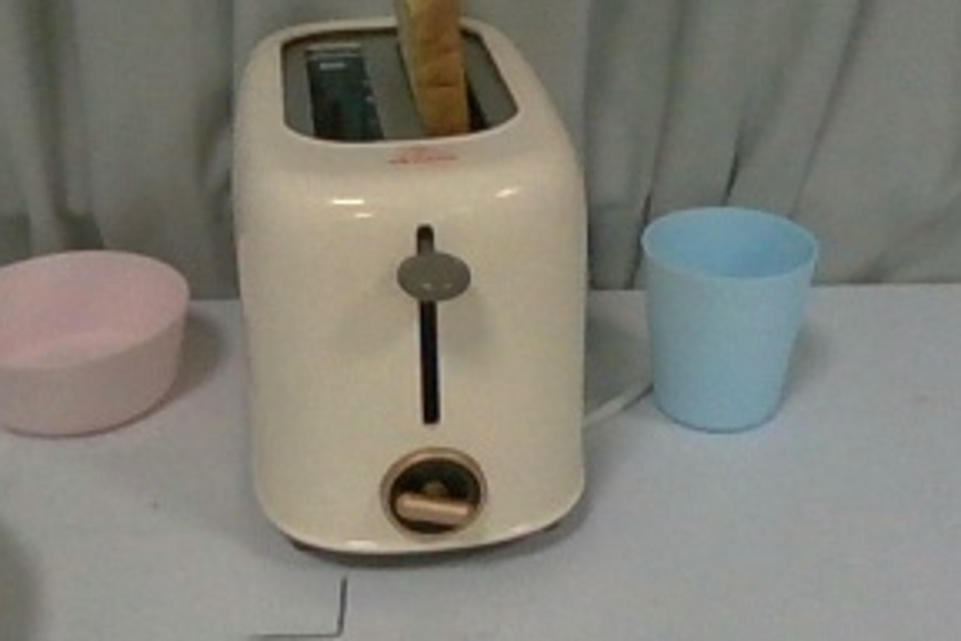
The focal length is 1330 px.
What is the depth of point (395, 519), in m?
0.49
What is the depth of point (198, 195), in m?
0.67
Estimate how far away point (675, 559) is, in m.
0.52
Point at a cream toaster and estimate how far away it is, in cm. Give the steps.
Pixel: (412, 265)
Edge pixels: (240, 297), (586, 273)
Span in the image = √((586 − 240)² + (297 − 273)²) = 347 px
True span ≈ 12.5 cm
Depth = focal length × true span ÷ span in the image = 1330 × 12.5 ÷ 347 = 47.9 cm
